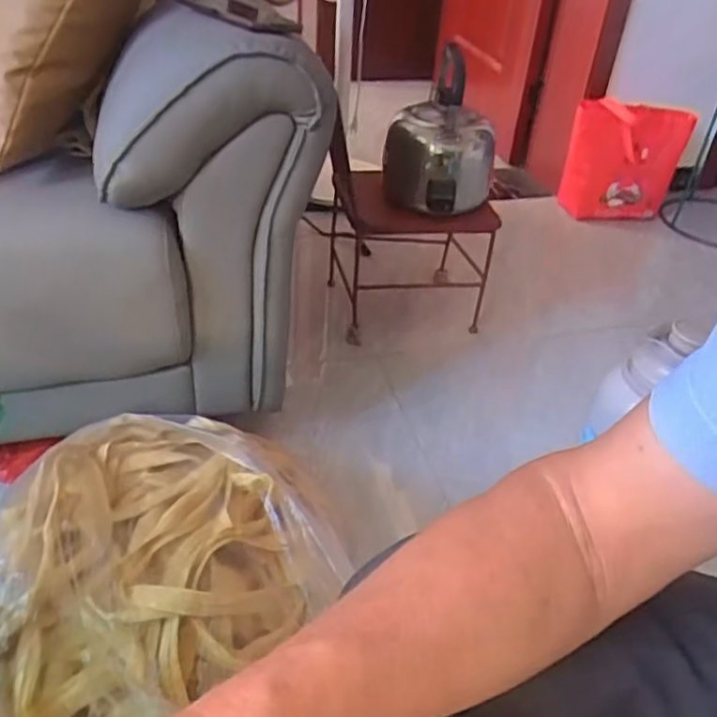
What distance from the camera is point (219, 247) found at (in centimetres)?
85.8

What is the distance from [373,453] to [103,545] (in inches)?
21.32

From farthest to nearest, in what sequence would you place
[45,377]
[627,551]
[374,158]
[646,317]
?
1. [374,158]
2. [646,317]
3. [45,377]
4. [627,551]

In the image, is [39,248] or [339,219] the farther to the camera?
[339,219]

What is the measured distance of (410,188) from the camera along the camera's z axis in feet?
4.458

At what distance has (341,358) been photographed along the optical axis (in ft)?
4.643

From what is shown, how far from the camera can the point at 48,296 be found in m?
0.789

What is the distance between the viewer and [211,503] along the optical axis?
2.529 ft

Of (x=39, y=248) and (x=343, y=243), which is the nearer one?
(x=39, y=248)

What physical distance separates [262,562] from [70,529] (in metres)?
0.209

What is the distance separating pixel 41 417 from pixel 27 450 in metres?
0.119

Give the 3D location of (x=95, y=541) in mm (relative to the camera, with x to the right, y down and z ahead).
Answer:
(-277, 193, 698)

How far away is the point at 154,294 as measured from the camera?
825 millimetres

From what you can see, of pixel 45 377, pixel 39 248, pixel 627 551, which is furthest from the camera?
pixel 45 377

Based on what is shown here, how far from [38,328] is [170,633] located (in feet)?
1.359

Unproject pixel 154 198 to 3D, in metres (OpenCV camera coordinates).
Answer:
(-0.248, -0.194, 0.804)

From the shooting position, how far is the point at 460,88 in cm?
126.9

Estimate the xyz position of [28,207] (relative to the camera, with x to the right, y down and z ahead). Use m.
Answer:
(-0.376, -0.172, 0.756)

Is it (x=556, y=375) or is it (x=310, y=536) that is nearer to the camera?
(x=310, y=536)

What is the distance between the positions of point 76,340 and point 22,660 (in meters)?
0.384

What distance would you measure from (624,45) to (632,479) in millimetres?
2140

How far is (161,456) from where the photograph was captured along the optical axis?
84.8 centimetres

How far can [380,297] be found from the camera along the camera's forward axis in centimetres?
139.8
